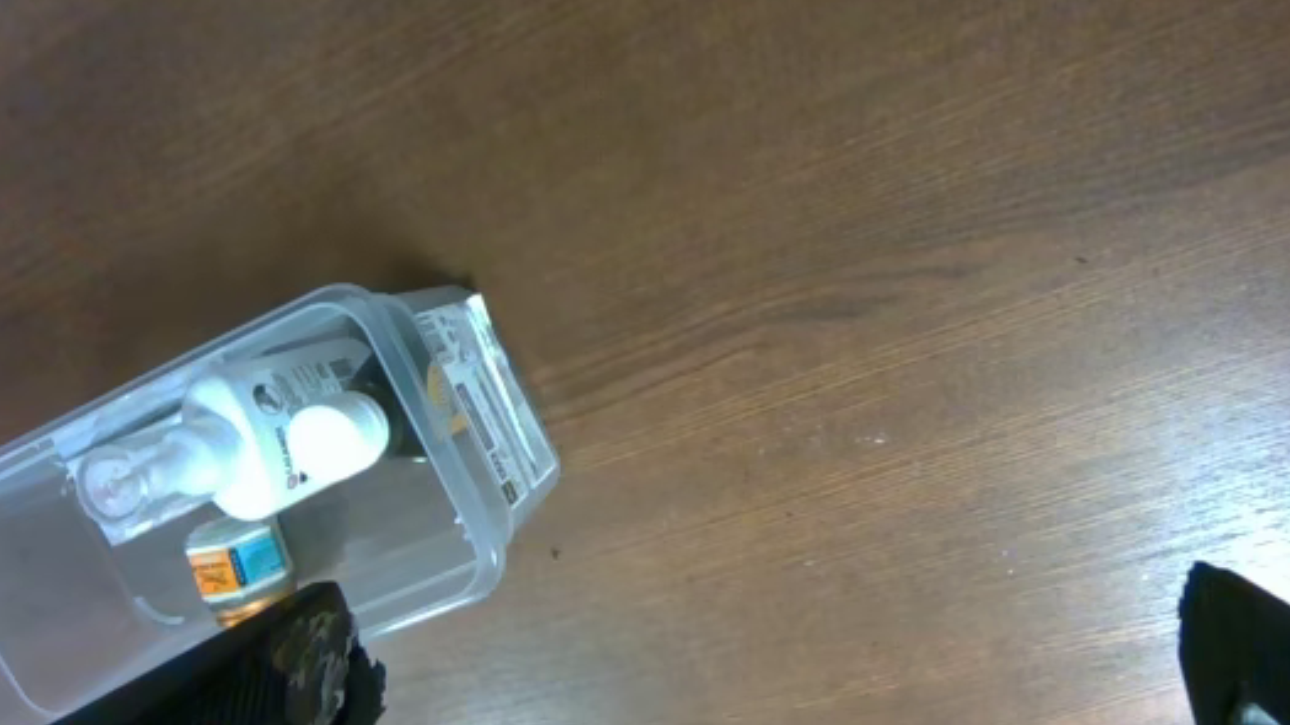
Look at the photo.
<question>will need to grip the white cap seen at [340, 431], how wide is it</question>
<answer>About 1.4in across.</answer>
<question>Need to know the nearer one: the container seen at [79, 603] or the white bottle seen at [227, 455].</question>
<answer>The white bottle, by the look of it.</answer>
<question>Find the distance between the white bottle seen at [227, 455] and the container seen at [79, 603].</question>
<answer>About 11.4in apart.</answer>
